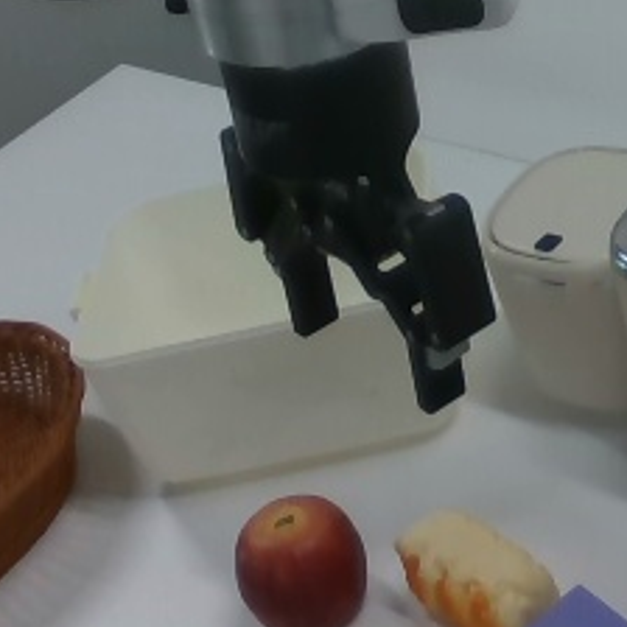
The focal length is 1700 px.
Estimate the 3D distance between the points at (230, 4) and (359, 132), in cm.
7.3
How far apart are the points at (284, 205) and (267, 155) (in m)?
0.051
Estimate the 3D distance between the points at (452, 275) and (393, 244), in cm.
4.2
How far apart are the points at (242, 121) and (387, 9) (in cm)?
8.3
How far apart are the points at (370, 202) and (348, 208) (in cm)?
1.8
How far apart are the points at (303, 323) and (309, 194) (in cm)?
9.1
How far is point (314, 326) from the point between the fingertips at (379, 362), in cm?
4.4
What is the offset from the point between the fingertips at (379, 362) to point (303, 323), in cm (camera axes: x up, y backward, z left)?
1.5, -2.1, 3.7
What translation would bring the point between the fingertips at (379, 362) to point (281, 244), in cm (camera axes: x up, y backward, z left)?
5.3, 1.7, 4.1
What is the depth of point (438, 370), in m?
0.703
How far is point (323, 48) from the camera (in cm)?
63.5
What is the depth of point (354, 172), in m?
0.669
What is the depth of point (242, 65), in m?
0.670
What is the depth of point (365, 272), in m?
0.692
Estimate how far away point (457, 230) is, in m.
0.669
